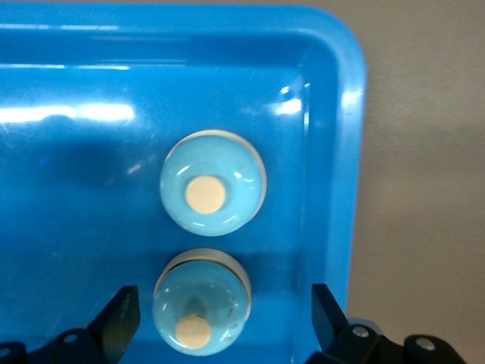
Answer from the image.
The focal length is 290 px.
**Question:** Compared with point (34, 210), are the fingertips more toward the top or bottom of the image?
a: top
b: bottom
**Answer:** b

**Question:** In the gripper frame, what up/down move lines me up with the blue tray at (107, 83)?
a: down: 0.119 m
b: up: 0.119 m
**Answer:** b

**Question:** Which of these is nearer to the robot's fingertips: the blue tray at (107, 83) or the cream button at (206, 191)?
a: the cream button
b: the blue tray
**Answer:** a

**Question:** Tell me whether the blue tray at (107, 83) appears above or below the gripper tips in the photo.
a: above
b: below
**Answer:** a

